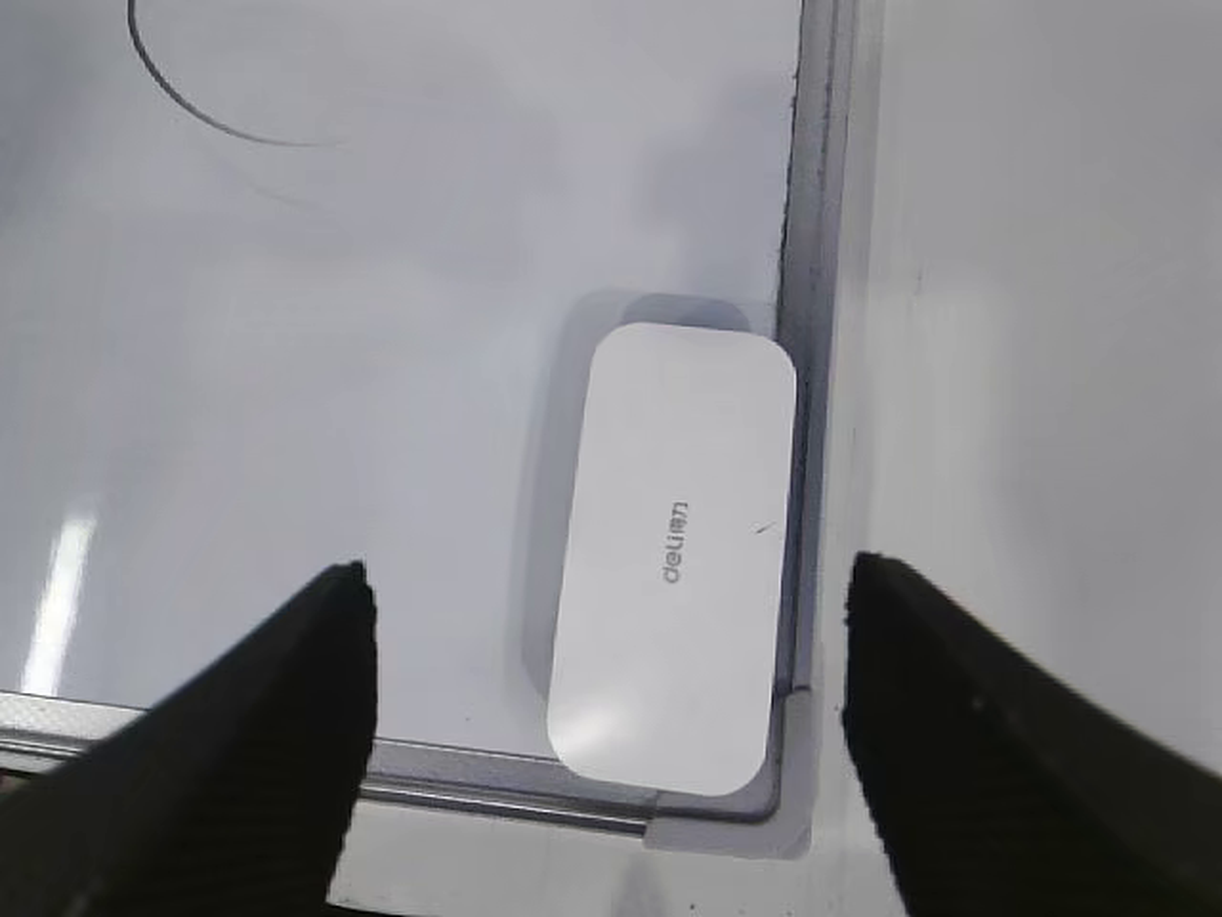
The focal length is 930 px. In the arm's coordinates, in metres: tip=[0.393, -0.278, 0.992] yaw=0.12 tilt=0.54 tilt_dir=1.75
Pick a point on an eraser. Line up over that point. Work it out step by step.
Eraser: pixel (673, 558)
Going straight down, the gripper lands at: (616, 572)
Offset right in the picture: about 0.016 m
Offset up in the picture: about 0.003 m
Picture right, in the arm's axes = (cos(yaw), sin(yaw)) = (cos(0.12), sin(0.12)) = (0.993, 0.120)
Picture up, in the arm's axes = (-sin(yaw), cos(yaw)) = (-0.120, 0.993)
Move = offset right * picture right + offset up * picture up = 0.016 * (0.993, 0.120) + 0.003 * (-0.120, 0.993) = (0.016, 0.005) m
New position = tip + move = (0.393, -0.278) + (0.016, 0.005) = (0.409, -0.273) m
Distance to move = sqrt(0.016^2 + 0.005^2) = 0.017 m
Lined up before the move (within 0.02 m)? 0.017 < 0.02, so yes
